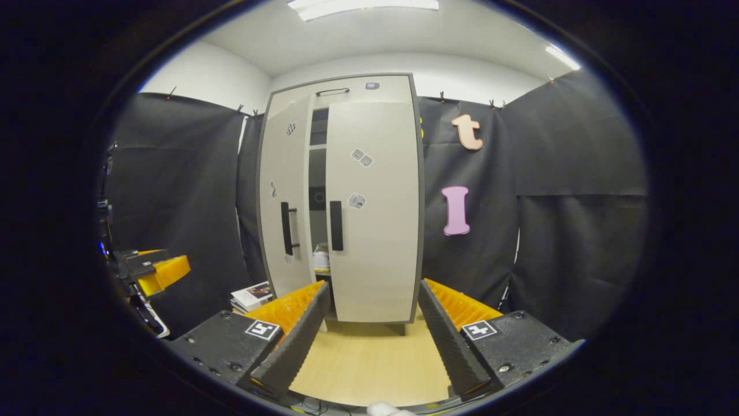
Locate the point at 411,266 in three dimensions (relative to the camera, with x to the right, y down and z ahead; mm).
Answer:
(119, 179, 516)

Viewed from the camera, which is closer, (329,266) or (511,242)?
(329,266)

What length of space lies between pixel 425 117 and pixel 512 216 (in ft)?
2.873

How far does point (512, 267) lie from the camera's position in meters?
0.940

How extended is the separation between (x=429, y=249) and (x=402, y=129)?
0.777m

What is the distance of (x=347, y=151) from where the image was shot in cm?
47.5

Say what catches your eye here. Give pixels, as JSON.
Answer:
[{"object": "wooden table", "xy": [369, 364]}]

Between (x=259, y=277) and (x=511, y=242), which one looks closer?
(x=511, y=242)

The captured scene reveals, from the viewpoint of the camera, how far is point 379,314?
538 millimetres

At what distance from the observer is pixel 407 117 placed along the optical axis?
463mm

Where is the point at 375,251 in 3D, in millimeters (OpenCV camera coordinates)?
(12, 123, 508)

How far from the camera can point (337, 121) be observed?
1.540 feet

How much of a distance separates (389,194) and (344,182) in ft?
0.416

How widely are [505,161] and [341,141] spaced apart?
1020 mm

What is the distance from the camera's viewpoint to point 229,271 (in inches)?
34.76

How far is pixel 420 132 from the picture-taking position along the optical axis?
0.467 meters

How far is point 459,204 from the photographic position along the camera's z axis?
0.960 metres

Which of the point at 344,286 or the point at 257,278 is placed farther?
the point at 257,278
